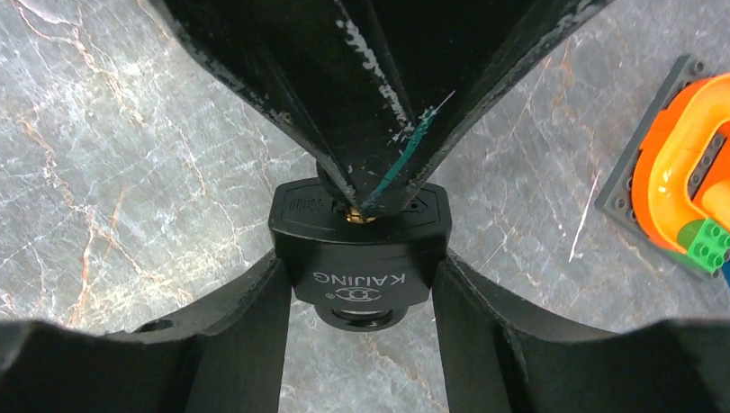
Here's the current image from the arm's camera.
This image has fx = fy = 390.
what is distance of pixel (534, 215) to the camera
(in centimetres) 27.1 centimetres
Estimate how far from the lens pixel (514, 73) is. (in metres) 0.064 metres
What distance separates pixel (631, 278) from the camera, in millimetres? 298 millimetres
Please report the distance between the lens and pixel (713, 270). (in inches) 10.9 inches
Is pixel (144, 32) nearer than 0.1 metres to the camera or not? no
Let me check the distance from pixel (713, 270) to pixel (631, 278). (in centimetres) 5.0 centimetres
